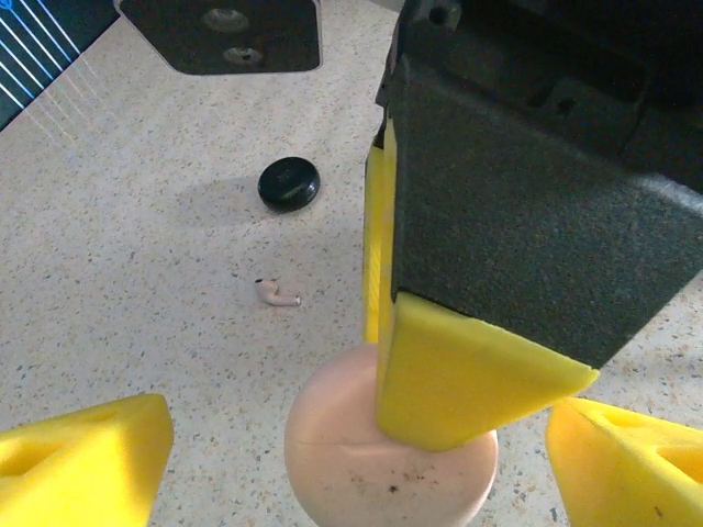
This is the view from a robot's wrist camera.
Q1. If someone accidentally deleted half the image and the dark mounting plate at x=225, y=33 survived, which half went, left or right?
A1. right

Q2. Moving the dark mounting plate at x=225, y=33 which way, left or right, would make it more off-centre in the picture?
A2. left

